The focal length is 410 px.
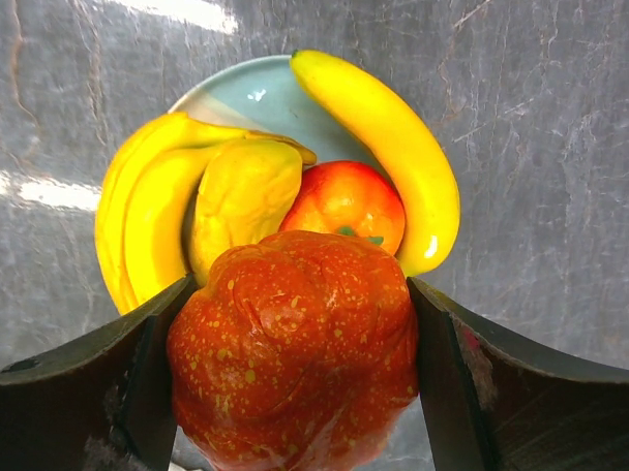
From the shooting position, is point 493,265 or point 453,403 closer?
point 453,403

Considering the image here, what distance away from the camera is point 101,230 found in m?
0.209

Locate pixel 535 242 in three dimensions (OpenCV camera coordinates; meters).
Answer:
(0.197, 0.006, 0.363)

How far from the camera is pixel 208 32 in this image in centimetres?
25.5

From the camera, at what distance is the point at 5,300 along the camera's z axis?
0.860 ft

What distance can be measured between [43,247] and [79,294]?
0.039 meters

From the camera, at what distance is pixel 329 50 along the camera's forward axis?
277mm

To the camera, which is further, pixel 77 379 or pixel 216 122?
pixel 216 122

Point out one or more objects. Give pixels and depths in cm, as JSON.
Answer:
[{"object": "banana", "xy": [391, 153], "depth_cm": 22.9}, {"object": "plate", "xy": [246, 96], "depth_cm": 26.3}, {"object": "red speckled apple-like fruit", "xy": [298, 349], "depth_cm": 9.7}]

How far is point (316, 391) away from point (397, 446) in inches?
13.04

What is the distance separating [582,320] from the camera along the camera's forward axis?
0.402 m

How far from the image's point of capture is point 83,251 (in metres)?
0.267

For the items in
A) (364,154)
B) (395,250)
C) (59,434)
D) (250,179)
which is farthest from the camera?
(364,154)

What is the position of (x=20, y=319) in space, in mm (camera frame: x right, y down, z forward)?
(-200, 57, 267)

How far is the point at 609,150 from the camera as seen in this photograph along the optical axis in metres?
0.360

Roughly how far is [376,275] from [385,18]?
9.18 inches

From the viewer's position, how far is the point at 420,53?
29.4 cm

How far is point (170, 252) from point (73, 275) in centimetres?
10.7
